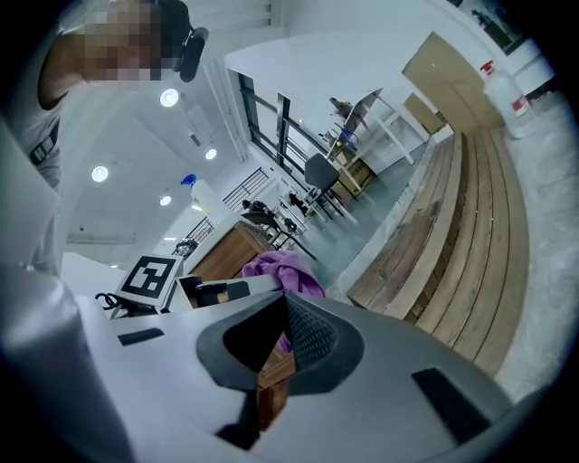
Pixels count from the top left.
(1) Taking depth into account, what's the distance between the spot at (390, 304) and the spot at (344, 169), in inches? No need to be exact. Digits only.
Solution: 77
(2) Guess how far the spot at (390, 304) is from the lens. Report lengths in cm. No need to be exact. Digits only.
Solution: 39
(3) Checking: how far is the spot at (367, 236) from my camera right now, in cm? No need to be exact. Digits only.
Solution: 75
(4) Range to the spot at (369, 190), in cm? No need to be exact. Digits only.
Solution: 160
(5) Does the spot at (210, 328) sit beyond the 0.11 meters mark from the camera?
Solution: No.
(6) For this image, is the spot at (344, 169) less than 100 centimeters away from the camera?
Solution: No.
